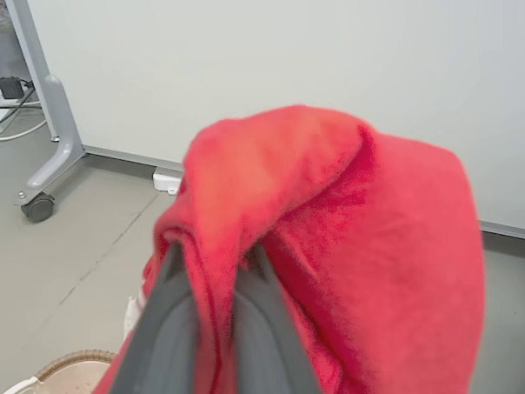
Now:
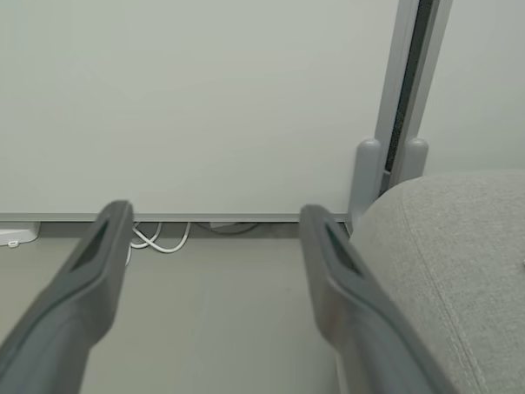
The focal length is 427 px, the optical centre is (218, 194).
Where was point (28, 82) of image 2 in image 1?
[219, 33]
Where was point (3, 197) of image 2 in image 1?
[171, 146]
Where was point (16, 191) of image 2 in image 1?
[184, 143]
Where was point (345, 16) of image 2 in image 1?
out of view
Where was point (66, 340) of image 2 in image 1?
on the gripper
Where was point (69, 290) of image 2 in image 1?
on the gripper
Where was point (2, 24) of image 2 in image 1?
out of view
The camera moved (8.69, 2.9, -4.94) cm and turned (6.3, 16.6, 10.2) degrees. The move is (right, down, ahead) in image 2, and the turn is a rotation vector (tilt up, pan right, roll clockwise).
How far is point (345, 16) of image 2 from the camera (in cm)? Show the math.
Match in image 1: out of view, so can't triangulate
Estimated depth ≈ 62.3 cm
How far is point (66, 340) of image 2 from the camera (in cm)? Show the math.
Match in image 1: it moves with the camera, so can't triangulate
Estimated depth ≈ 7.2 cm
